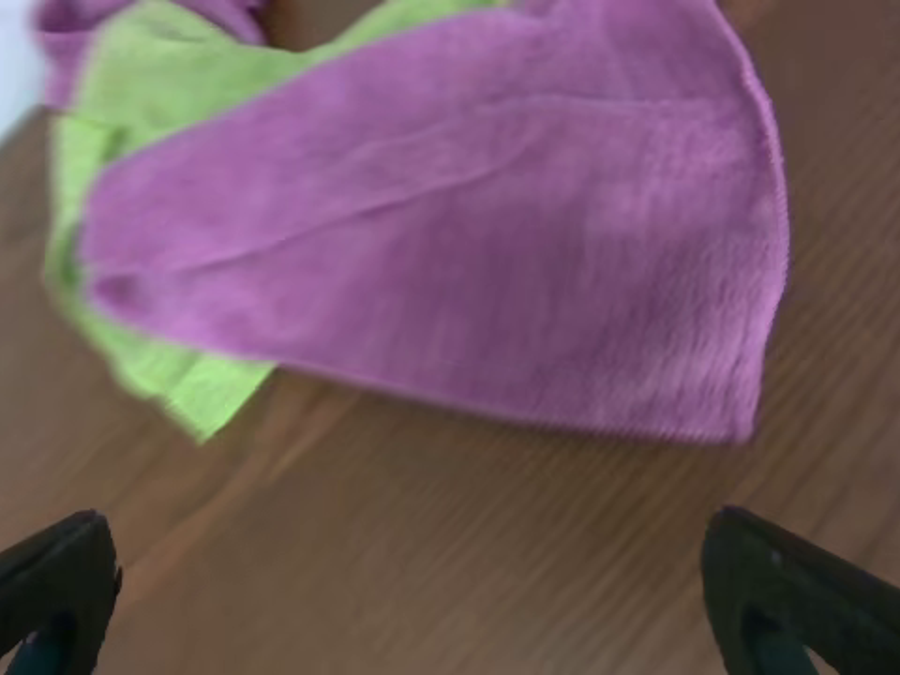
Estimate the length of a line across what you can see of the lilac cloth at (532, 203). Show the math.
Actual size ≈ 26.2 cm
Endpoints: (116, 161), (788, 230)
Apparent size = √((788 - 116)² + (230 - 161)²) = 676 px
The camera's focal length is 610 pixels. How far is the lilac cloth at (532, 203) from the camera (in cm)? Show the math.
Depth = focal length × actual size / apparent size = 610 × 26.2 / 676 = 23.6 cm
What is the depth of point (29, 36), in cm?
40.9
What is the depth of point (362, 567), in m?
0.228
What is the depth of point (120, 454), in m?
0.290
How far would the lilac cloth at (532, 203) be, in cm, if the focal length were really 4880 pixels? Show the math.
Depth = focal length × actual size / apparent size = 4880 × 26.2 / 676 = 189.1 cm
